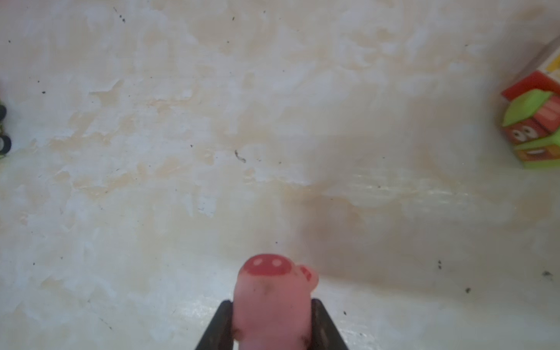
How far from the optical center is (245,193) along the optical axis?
0.499 feet

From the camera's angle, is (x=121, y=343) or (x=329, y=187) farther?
(x=121, y=343)

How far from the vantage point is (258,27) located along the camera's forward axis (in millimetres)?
151

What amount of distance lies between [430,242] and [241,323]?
0.343 ft

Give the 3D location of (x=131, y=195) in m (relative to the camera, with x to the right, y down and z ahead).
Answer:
(-0.098, 0.012, 0.165)

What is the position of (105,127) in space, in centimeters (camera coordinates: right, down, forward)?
(-11.9, -3.1, 16.9)

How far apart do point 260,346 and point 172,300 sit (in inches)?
4.03

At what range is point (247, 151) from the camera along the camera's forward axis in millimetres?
152

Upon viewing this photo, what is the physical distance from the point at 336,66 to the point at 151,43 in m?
0.12

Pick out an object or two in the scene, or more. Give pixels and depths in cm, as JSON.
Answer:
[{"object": "pink pig", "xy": [270, 306], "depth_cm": 8.1}]

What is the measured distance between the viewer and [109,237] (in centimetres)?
16.8

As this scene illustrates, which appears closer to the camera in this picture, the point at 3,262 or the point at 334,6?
the point at 334,6

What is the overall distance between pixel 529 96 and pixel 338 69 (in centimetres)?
8.2

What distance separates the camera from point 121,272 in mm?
166

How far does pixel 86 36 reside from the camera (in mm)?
171

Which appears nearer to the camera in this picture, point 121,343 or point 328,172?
point 328,172

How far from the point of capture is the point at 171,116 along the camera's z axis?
0.16m

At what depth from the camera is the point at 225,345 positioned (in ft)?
0.25
